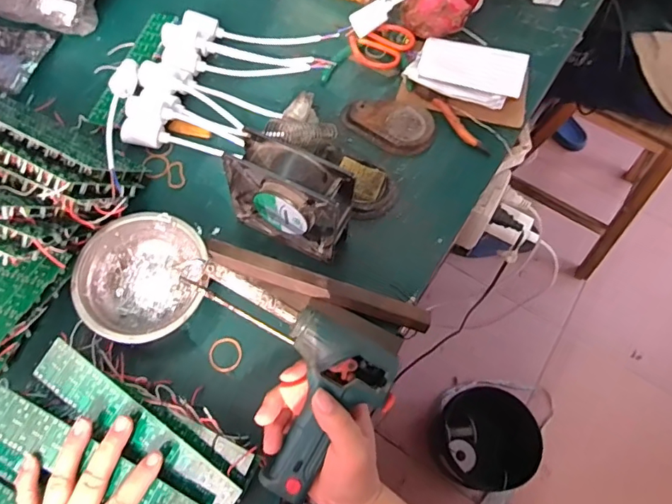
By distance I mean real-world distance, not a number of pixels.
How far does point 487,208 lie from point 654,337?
1.00 metres

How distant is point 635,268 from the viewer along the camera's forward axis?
1.47m

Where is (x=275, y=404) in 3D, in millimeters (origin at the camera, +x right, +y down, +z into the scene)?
(-49, 122, 389)

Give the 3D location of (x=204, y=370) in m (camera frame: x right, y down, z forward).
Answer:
(-0.128, 0.114, 0.465)

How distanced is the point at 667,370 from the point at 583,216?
0.45 metres

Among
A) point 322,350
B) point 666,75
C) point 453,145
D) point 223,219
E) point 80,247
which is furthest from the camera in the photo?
point 666,75

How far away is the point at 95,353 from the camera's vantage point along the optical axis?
443mm

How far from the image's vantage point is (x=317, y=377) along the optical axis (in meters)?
0.38

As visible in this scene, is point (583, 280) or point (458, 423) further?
point (583, 280)

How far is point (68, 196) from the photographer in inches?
17.15

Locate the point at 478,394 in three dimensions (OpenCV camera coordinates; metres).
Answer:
(0.327, 0.328, 1.147)

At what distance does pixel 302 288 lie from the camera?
0.47 metres

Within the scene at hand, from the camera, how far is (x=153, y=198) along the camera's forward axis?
546mm

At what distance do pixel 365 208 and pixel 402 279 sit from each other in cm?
8.9

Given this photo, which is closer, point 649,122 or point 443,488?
point 649,122

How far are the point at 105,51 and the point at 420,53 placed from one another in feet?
1.39

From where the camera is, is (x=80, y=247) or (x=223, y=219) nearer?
(x=80, y=247)

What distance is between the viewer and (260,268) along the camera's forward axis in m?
0.49

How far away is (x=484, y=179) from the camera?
1.933 feet

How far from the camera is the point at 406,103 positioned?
623 mm

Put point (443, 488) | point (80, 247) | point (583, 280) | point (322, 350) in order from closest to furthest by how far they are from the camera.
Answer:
point (322, 350) < point (80, 247) < point (443, 488) < point (583, 280)

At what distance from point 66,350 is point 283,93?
403mm

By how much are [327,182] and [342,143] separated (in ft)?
0.54
